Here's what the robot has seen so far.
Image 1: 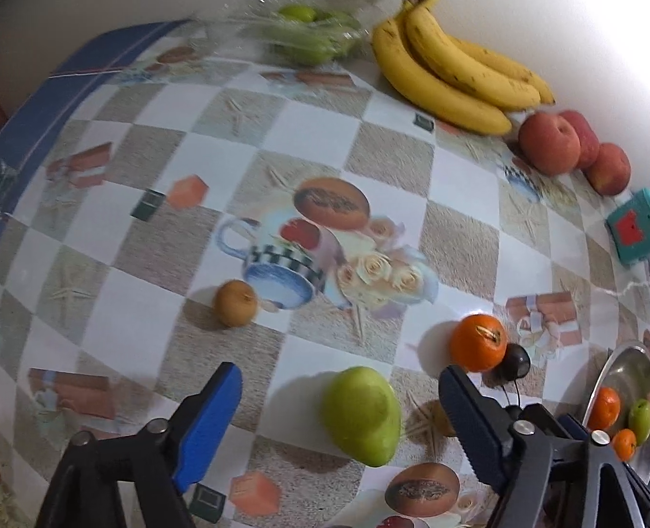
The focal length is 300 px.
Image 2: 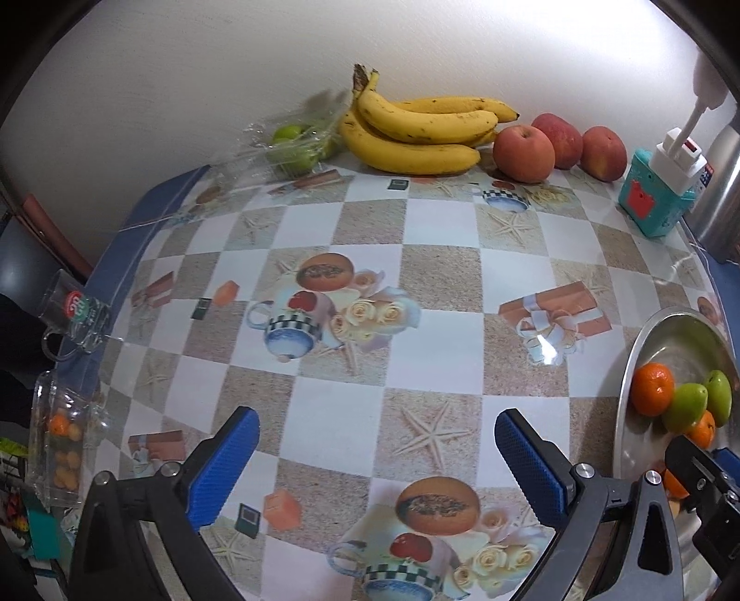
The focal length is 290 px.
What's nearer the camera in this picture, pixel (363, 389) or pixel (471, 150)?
pixel (363, 389)

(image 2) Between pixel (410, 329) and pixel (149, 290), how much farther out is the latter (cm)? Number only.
7.7

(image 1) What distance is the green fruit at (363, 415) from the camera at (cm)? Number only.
11.9

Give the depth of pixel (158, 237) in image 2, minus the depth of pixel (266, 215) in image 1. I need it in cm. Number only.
13.2

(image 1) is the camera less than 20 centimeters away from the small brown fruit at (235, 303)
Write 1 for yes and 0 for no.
1

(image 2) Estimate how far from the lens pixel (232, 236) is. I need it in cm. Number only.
28.1

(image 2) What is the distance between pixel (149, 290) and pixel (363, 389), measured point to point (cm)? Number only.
30.9

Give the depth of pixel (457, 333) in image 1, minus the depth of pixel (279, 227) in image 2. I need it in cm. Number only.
-11.5

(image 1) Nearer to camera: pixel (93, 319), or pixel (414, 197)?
pixel (93, 319)

